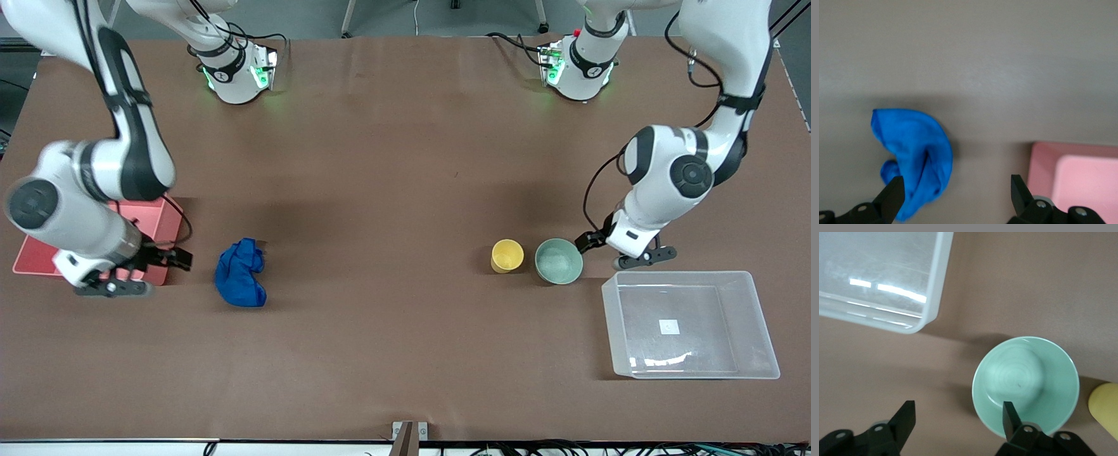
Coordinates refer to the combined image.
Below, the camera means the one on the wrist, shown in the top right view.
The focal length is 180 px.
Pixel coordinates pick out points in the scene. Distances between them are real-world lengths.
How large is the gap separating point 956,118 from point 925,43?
13.4 centimetres

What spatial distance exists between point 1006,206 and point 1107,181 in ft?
0.574

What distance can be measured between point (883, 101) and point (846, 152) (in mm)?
112

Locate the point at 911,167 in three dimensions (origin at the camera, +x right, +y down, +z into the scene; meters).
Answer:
(-0.090, 0.085, 0.279)

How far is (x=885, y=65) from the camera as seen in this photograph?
293mm

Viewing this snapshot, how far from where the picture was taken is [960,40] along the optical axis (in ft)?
0.963

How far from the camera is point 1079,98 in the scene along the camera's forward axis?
314 mm

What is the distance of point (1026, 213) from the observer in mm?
97

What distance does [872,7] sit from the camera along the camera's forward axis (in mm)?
281

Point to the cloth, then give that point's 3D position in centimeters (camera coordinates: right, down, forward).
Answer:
(914, 154), at (-8.6, 6.5, 28.3)

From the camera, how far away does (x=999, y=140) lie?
1.041ft

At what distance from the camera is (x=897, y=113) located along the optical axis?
0.296m

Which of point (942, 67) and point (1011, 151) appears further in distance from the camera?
point (1011, 151)

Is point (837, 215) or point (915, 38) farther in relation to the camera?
point (837, 215)

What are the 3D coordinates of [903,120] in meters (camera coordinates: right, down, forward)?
(-0.108, 0.013, 0.294)

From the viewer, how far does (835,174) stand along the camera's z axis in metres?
0.312

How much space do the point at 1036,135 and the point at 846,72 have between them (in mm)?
337
